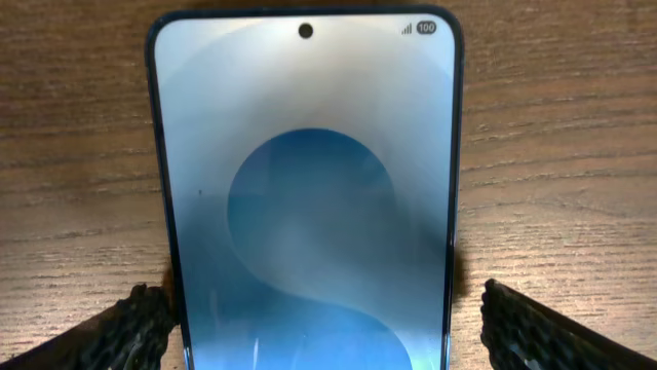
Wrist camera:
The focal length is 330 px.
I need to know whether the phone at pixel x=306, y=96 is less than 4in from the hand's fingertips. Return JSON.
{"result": true}
